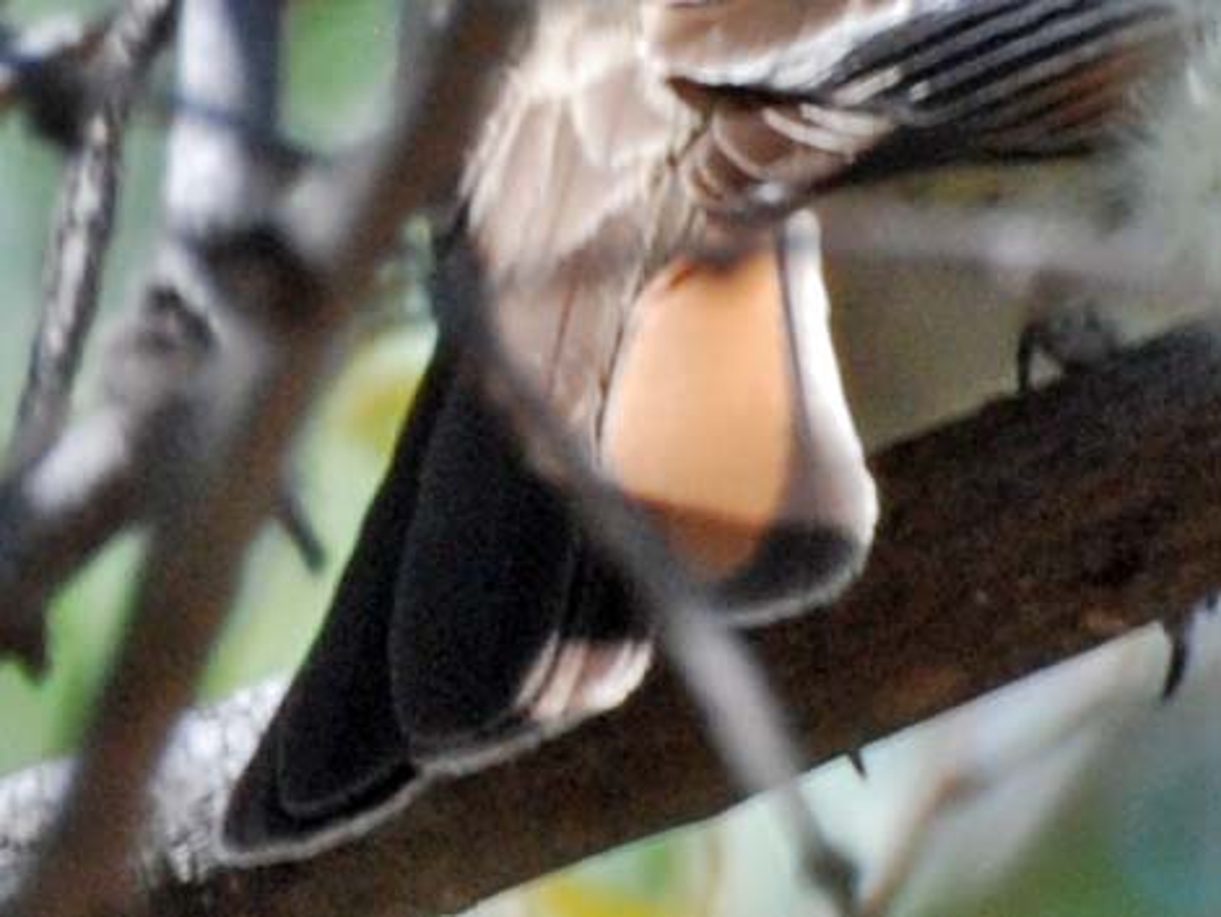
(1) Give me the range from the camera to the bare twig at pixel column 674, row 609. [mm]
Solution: 456 millimeters
